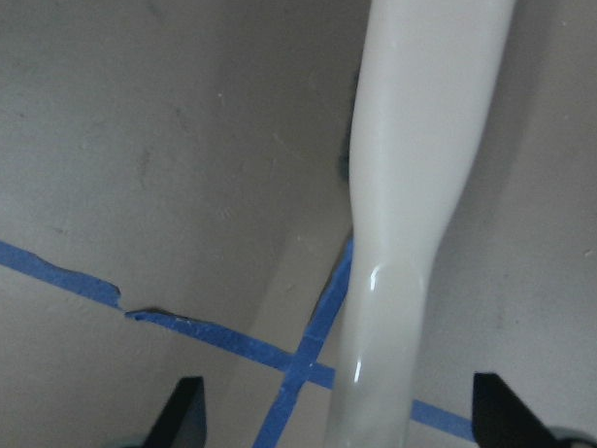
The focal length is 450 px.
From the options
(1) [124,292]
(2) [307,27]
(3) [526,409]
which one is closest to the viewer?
(3) [526,409]

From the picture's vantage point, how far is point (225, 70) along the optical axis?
17.1 cm

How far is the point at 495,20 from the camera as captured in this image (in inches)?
4.83

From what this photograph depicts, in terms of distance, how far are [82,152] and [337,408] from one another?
136 millimetres

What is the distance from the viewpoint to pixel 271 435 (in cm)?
20.7

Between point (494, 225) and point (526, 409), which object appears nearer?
point (526, 409)

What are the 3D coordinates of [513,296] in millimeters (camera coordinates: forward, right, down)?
(191, 92, 31)

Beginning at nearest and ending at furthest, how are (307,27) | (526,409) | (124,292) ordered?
(526,409) < (307,27) < (124,292)

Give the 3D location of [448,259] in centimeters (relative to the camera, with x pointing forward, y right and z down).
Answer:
(18.8, 6.3, 1.5)

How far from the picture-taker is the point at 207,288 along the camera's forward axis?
19.1cm

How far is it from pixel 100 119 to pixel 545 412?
230 millimetres

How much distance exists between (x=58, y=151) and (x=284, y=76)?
9.4 centimetres

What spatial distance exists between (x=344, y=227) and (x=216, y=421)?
106 mm

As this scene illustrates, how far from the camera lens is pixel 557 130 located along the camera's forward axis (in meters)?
0.176

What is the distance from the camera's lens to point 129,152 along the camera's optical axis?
178 mm

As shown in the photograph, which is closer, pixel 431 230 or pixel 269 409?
pixel 431 230

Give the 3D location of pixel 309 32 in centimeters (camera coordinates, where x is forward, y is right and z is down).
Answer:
(16.8, 0.4, -7.2)

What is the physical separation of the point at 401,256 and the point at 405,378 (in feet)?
0.135

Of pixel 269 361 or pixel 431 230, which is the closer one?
pixel 431 230

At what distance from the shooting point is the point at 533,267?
188 mm

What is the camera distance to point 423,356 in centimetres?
19.7

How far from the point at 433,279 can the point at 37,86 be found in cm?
17.6

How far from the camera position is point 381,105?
0.124m
